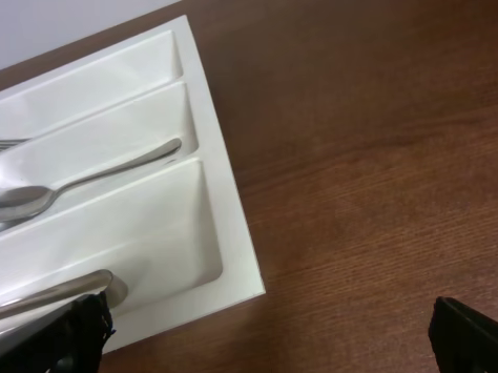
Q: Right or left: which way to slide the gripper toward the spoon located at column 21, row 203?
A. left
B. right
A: A
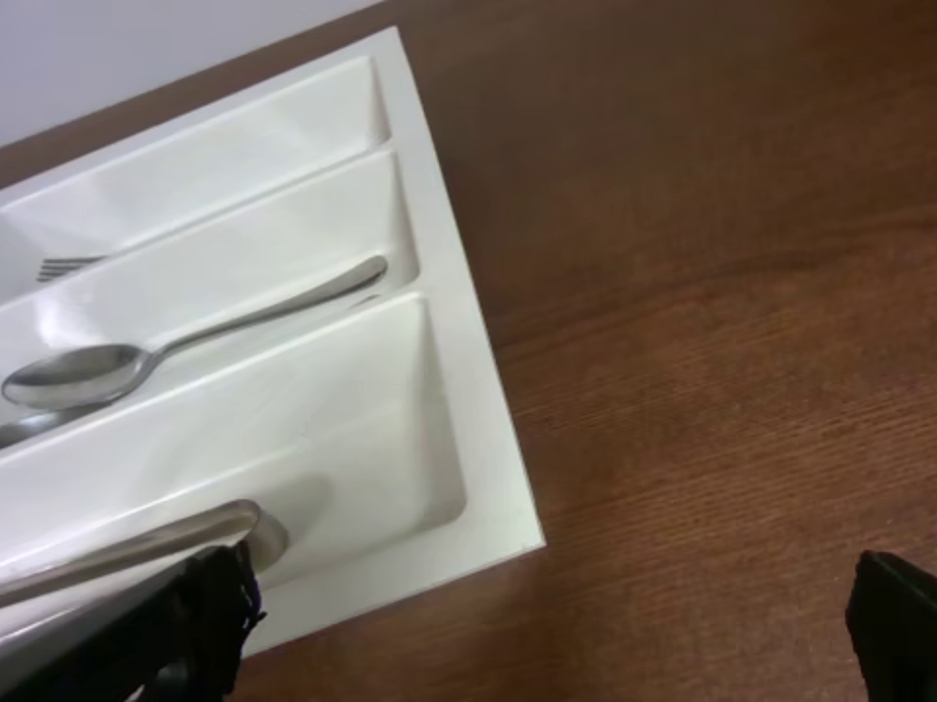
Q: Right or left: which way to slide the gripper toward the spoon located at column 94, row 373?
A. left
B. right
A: A
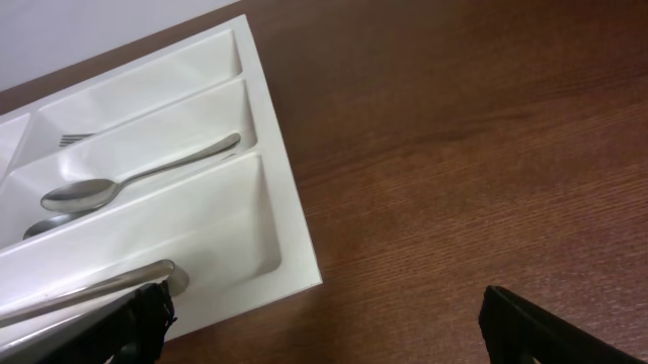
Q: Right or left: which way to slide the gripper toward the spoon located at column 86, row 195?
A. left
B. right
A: A
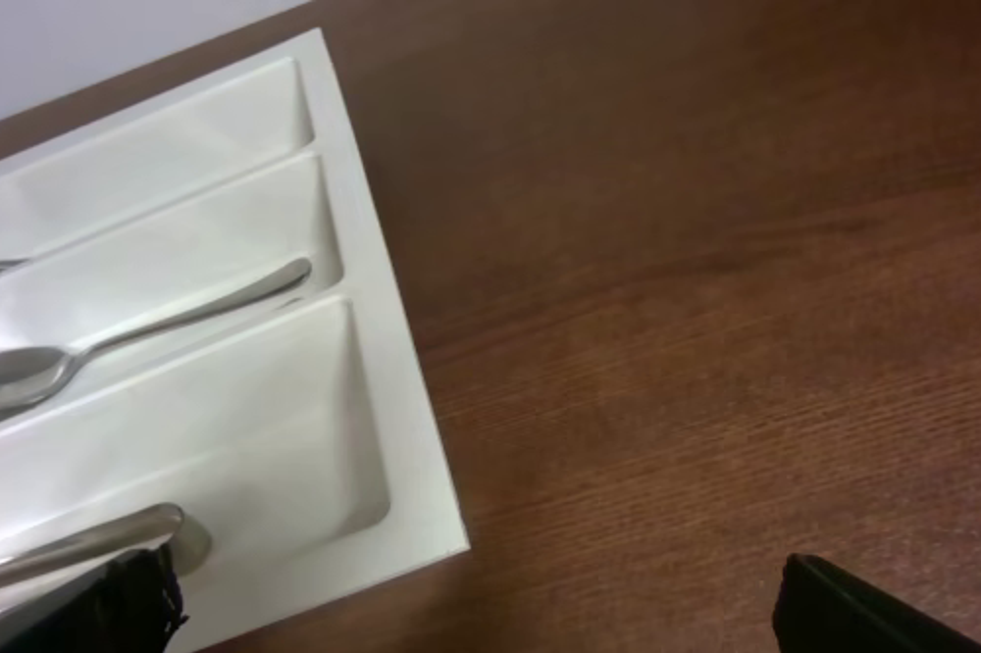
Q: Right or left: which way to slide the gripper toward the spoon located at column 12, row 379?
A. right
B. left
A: B
